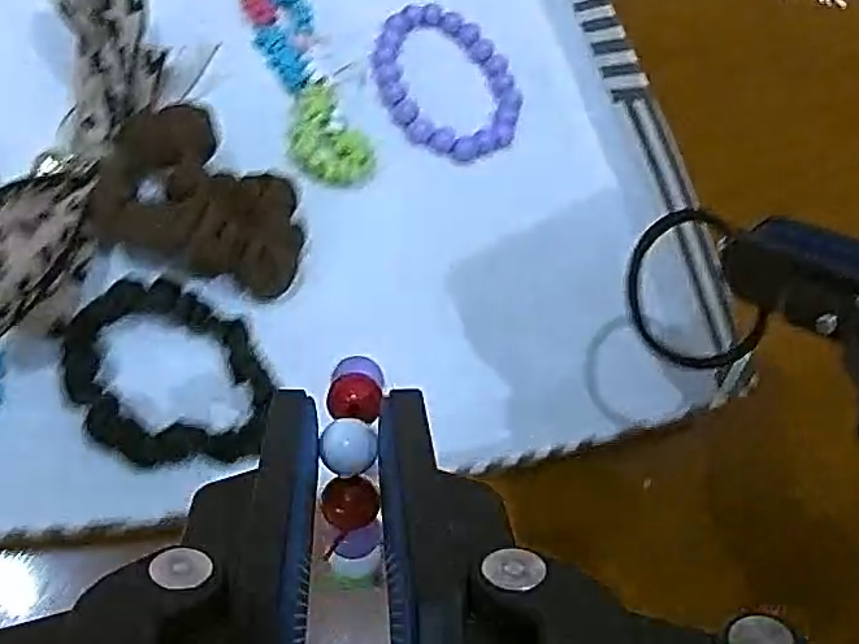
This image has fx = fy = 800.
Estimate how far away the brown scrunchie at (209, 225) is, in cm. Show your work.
True size ≈ 6.7 cm
Edge pixels: (104, 160), (299, 226)
Size in the image = √((299 - 104)² + (226 - 160)²) = 206 px
Depth = focal length × true size / size in the image = 800 × 6.7 / 206 = 26.0 cm
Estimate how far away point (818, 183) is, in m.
0.351
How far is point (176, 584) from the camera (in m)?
0.072
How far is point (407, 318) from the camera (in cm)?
27.3
